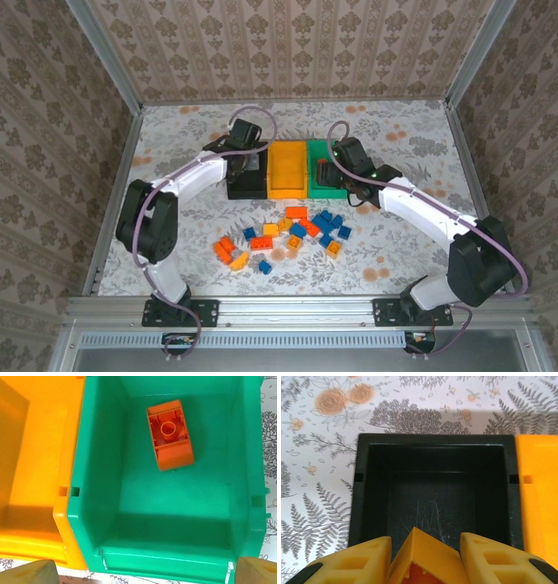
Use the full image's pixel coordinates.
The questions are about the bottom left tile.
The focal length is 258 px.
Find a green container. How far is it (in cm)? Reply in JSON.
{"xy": [246, 480], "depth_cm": 15.1}
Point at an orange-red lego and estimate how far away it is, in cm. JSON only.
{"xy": [169, 435], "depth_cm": 22.0}
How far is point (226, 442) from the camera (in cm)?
23.1
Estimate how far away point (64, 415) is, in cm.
27.7
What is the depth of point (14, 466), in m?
0.27
